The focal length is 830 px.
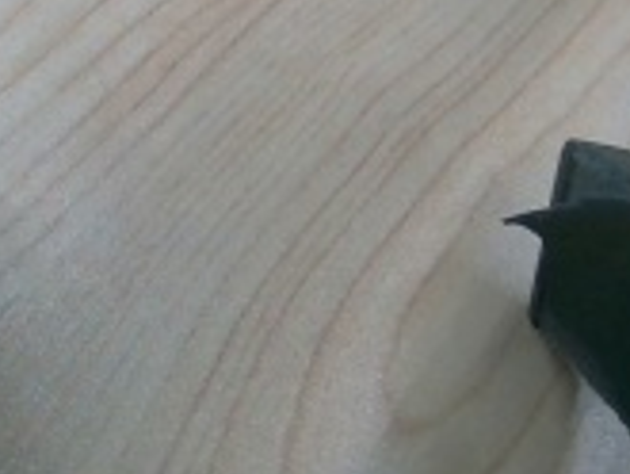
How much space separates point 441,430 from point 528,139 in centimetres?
4.2

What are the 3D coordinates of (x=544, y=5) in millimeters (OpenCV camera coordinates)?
(33, -34, 129)

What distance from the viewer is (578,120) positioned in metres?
0.122

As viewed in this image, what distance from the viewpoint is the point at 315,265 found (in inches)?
4.20

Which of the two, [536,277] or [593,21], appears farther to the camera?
[593,21]

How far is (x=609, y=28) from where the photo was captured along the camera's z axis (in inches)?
5.09

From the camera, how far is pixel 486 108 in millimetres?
120

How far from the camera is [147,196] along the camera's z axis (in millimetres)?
106

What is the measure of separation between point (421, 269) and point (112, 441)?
44mm

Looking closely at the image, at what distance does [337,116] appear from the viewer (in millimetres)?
116

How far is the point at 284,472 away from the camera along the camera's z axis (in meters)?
0.097

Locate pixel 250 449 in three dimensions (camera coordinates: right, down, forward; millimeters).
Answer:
(-8, 24, 97)

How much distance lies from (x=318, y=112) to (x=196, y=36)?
2.1 centimetres

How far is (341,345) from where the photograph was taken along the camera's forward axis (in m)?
0.103

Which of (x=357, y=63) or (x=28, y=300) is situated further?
(x=357, y=63)

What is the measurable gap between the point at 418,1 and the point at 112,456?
78mm

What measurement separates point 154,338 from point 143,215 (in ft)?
0.053

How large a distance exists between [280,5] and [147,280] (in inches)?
1.82

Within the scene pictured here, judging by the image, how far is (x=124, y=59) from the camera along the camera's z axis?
0.371 ft

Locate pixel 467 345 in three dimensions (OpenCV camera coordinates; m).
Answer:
(0.018, 0.013, 0.106)

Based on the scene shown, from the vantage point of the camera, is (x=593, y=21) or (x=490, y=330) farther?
(x=593, y=21)
